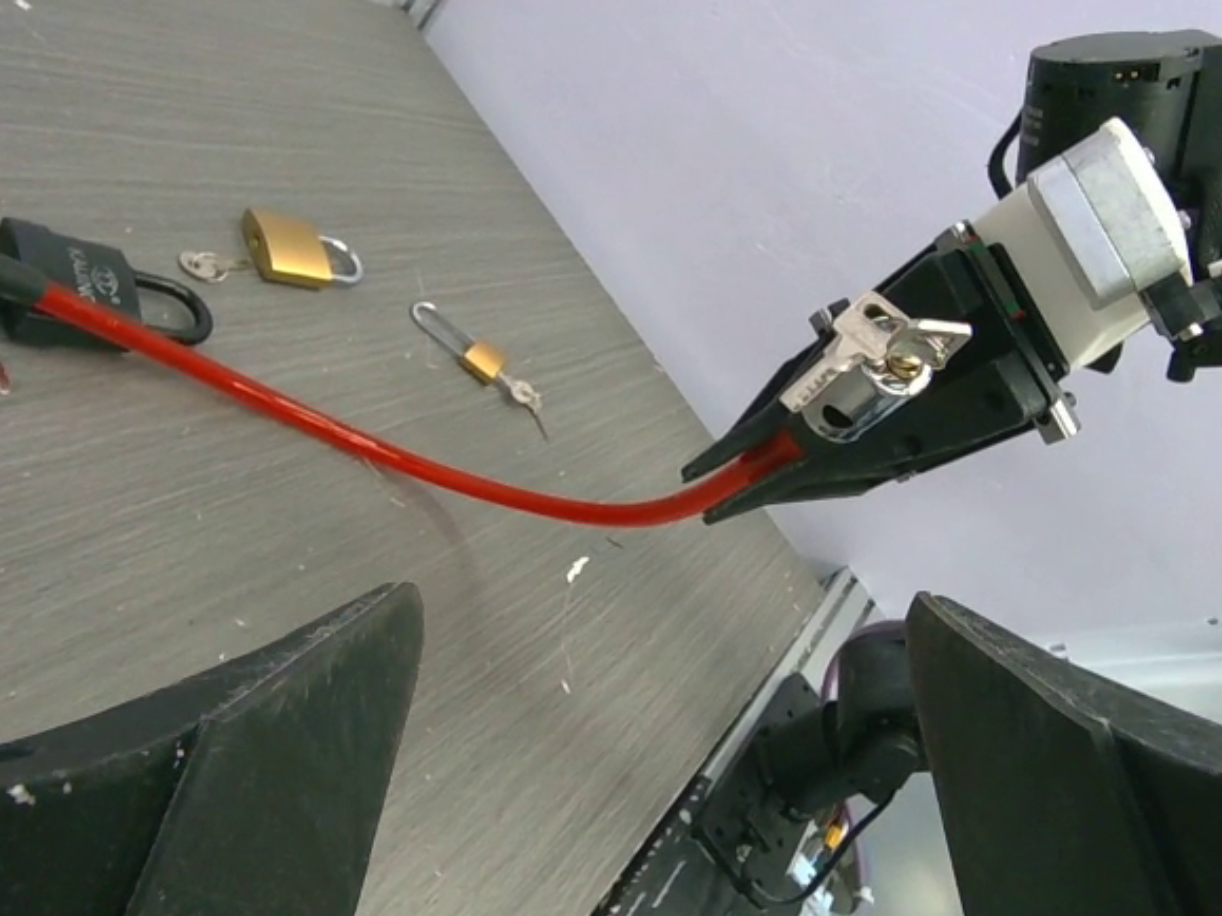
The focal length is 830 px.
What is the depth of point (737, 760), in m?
0.553
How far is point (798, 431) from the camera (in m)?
0.283
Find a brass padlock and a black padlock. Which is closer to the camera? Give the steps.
Brass padlock: pixel (290, 254), depth ≈ 49.1 cm
Black padlock: pixel (93, 269), depth ≈ 38.1 cm
Comparison: 38.1 < 49.1
Answer: black padlock
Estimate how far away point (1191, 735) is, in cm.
8.2
